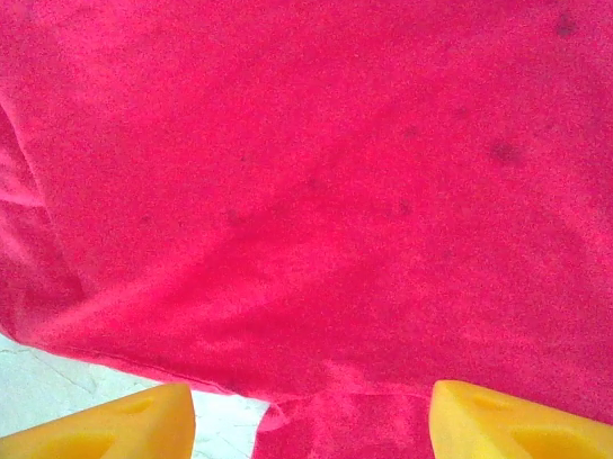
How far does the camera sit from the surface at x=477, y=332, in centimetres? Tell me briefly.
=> The camera sees the surface at x=477, y=332 at a depth of 21.3 centimetres.
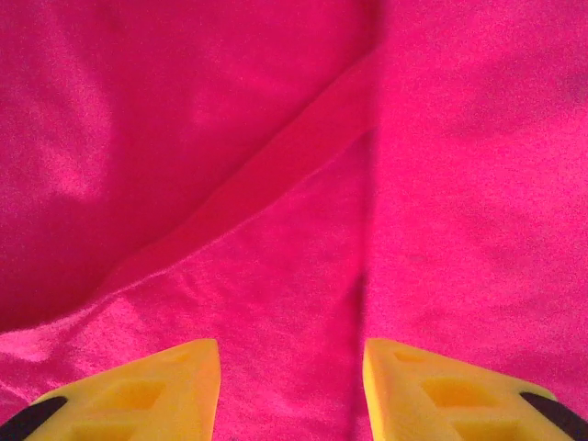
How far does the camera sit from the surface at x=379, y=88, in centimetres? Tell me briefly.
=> The camera sees the surface at x=379, y=88 at a depth of 13.7 centimetres.
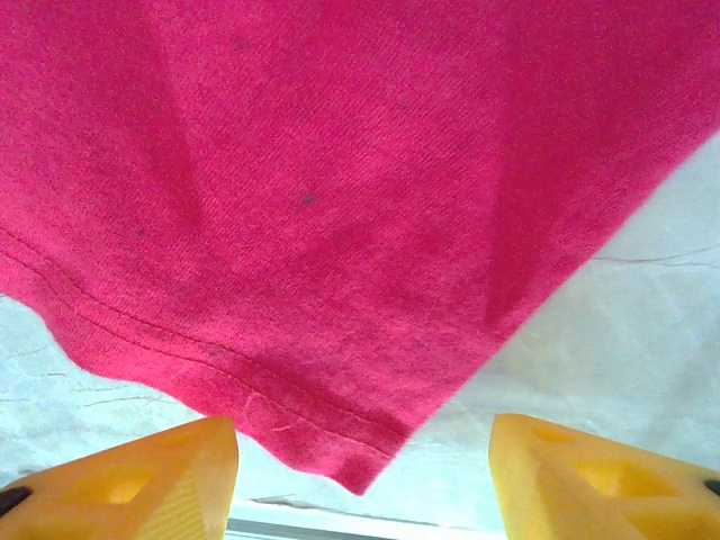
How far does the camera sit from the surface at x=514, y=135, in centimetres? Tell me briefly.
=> The camera sees the surface at x=514, y=135 at a depth of 7.7 centimetres.
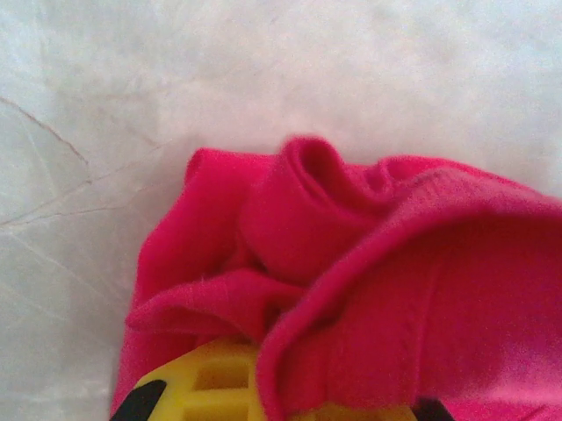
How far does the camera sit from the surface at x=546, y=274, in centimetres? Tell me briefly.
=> The camera sees the surface at x=546, y=274 at a depth of 5.5 centimetres.
